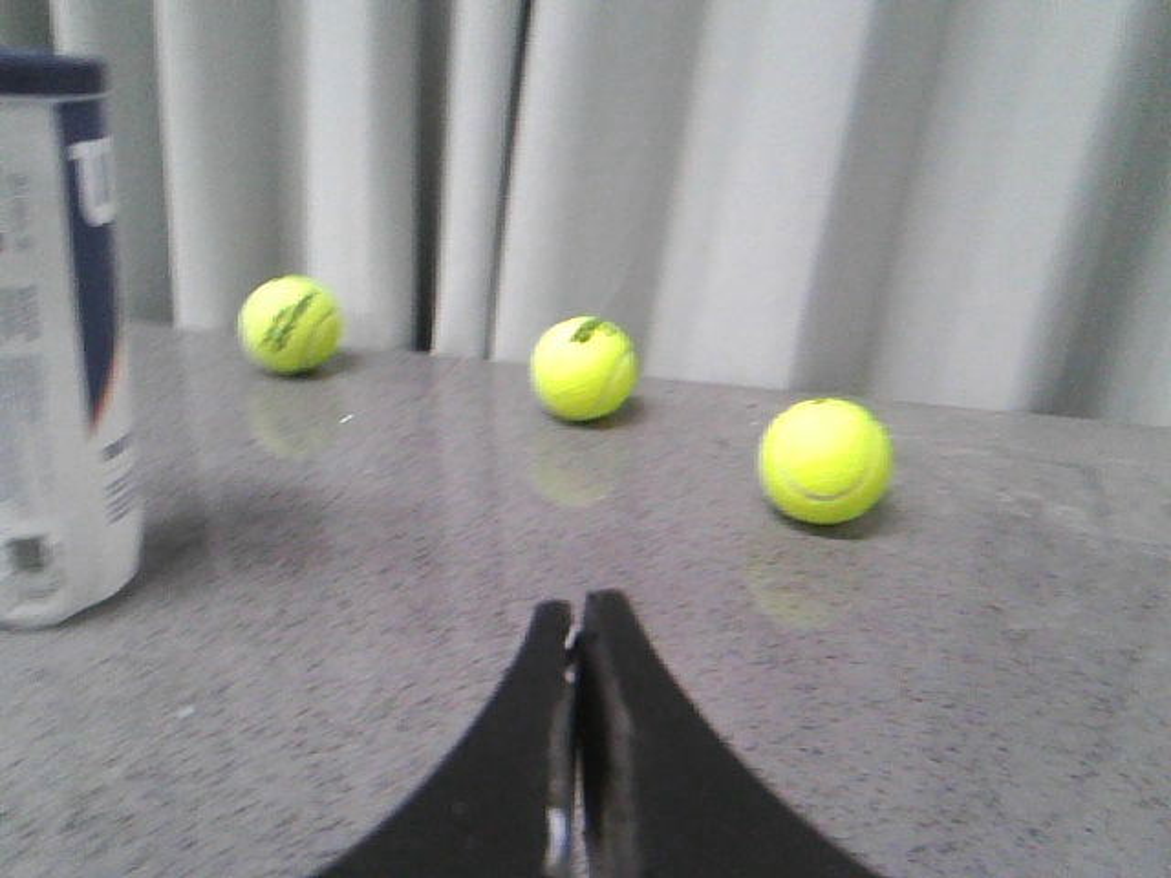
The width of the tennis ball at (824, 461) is 7 centimetres.
